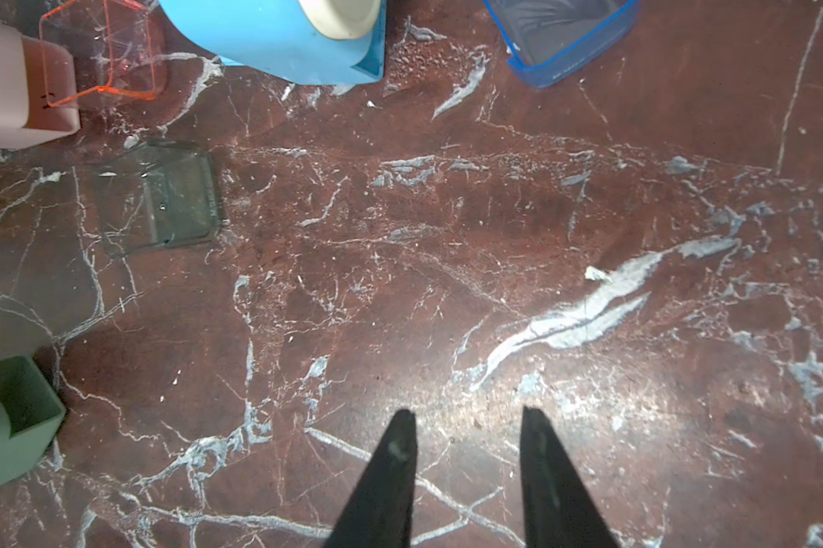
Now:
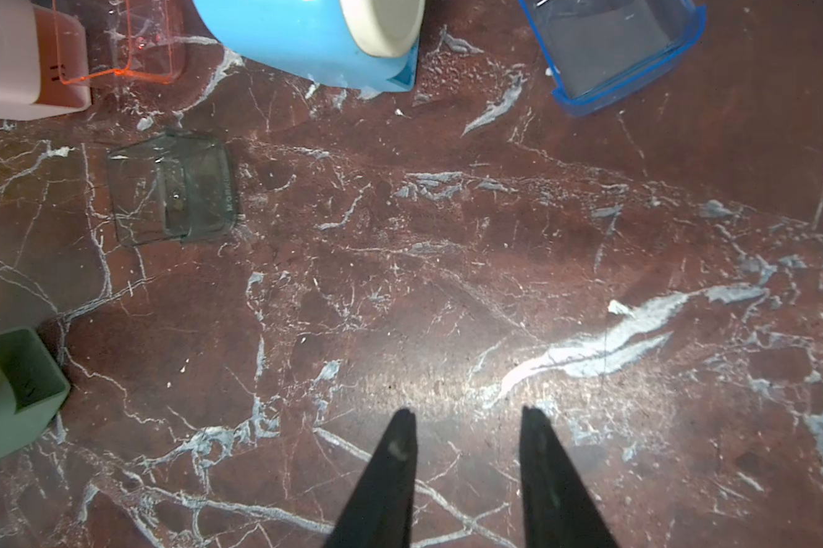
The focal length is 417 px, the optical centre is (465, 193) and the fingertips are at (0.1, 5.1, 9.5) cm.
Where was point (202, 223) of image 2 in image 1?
[188, 231]
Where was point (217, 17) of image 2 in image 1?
[184, 15]
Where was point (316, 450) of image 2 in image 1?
[308, 451]
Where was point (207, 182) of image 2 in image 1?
[192, 191]
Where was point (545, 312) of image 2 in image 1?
[524, 286]
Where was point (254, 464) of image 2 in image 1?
[248, 473]
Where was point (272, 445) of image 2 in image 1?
[265, 450]
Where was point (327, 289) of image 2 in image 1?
[311, 285]
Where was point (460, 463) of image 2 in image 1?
[451, 450]
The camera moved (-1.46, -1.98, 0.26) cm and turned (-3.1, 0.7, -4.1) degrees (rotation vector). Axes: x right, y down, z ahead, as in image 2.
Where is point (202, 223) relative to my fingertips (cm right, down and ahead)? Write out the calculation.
In image 1: (188, 231)
Lens distortion: small
With the camera's turn undone = (188, 231) rotated by (3.1, -0.7, 4.1) degrees = (180, 188)
Parallax in y = 188 − 223 = -35 px
Pixels from centre = 188 − 193 = -5 px
Depth = (focal length × move down − pixels from centre × move ahead) / parallax = (417 × (-1.98) − (-5) × 0.26) / (-35) = (-825.66 − (-1.3)) / (-35) = -824.36 / (-35) = 23.6 cm
Right of the camera = (x − centre x) × depth / focal length = (202 − 465) × 23.6 / 417 = -14.9 cm
Down from the camera = (y − centre y) × depth / focal length = (223 − 193) × 23.6 / 417 = 1.7 cm
From the fingertips = (right, down, depth) − fingertips = (-14.9, 1.7, 23.6) − (0.1, 5.1, 9.5) = (-15.0, -3.4, 14.1) cm
Would closing now pinch that exact spot? no
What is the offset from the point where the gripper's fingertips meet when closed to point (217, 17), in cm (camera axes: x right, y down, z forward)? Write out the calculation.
In image 1: (184, 15)
Lens distortion: small
With the camera's turn undone = (184, 15) rotated by (3.1, -0.7, 4.1) degrees = (184, -35)
Parallax in y = -35 − 17 = -52 px
Pixels from centre = -35 − 193 = -228 px
Depth = (focal length × move down − pixels from centre × move ahead) / parallax = (417 × (-1.98) − (-228) × 0.26) / (-52) = (-825.66 − (-59.28)) / (-52) = -766.38 / (-52) = 14.7 cm
Right of the camera ≈ -8.7 cm
Down from the camera ≈ -5.8 cm
From the fingertips = (right, down, depth) − fingertips = (-8.7, -5.8, 14.7) − (0.1, 5.1, 9.5) = (-8.8, -10.9, 5.2) cm
Would closing now pinch that exact spot? no
